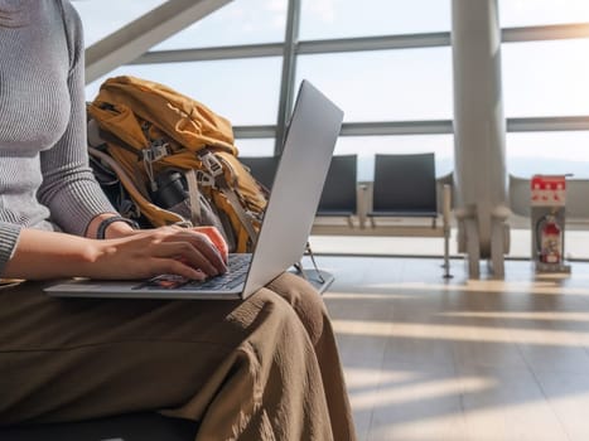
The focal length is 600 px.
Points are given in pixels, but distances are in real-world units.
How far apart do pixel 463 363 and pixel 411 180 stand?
3109mm

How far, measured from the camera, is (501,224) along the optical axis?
16.8ft

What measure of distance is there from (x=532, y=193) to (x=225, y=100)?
3123 mm

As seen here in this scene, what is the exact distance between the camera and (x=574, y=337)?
2720mm

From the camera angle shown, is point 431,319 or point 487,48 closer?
point 431,319

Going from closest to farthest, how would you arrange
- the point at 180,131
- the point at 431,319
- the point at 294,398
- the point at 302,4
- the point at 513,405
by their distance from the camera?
the point at 294,398, the point at 180,131, the point at 513,405, the point at 431,319, the point at 302,4

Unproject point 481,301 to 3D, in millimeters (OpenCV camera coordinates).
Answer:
(1102, 481, 3597)

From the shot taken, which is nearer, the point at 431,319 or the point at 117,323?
the point at 117,323

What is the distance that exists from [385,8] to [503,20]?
3.78 ft

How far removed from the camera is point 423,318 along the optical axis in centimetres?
311

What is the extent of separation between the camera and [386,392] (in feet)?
6.32

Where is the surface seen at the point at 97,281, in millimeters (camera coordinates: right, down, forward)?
(-224, 70, 674)

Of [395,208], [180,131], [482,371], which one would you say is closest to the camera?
[180,131]

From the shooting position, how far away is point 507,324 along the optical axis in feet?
9.75

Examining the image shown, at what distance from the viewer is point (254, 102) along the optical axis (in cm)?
626

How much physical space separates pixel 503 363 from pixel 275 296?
72.8 inches

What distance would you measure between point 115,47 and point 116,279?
558 centimetres

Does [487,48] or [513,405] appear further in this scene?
[487,48]

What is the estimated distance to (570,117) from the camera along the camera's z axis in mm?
5713

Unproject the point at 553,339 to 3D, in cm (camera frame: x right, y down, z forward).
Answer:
(113, 52, 267)

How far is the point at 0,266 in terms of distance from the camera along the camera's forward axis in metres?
0.65

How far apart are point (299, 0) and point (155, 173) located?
17.9 ft

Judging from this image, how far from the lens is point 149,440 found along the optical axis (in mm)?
578
